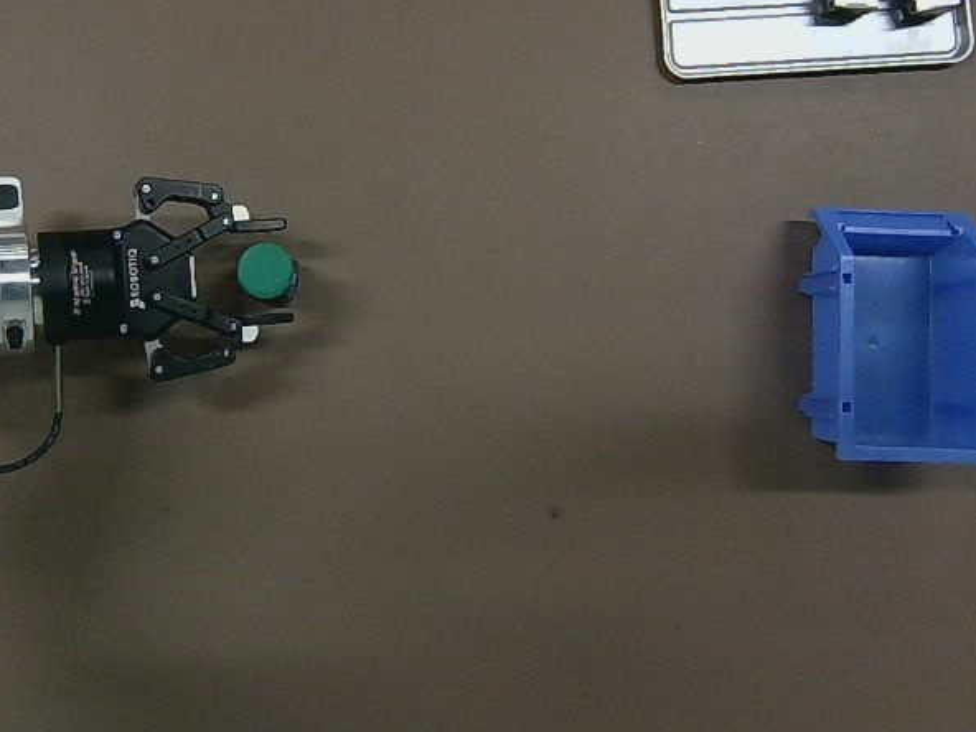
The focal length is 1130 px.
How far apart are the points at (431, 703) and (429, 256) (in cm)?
32.6
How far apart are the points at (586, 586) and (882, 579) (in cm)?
22.0
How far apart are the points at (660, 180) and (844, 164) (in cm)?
14.0
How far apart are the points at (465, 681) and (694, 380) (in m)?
0.279
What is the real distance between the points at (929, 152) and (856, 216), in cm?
9.7
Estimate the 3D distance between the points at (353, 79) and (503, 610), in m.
0.414
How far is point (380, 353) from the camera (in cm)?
84.5
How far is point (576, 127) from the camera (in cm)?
86.2
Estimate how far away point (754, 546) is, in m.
0.838
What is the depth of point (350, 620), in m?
0.830
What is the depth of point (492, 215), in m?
0.853
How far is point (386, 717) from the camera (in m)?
0.821
